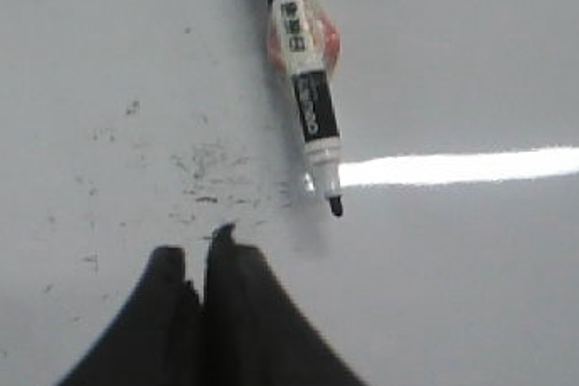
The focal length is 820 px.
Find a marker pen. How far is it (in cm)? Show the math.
Position in the image: (303, 41)
Edge pixels: (275, 59), (337, 39)
Apparent span = √((337 − 275)² + (59 − 39)²) = 65 px
Physical span ≈ 2.8 cm
Depth = focal length × physical span ÷ apparent span = 820 × 2.8 ÷ 65 = 35.3 cm
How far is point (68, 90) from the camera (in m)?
0.355
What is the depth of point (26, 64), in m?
0.357
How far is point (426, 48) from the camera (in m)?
0.349
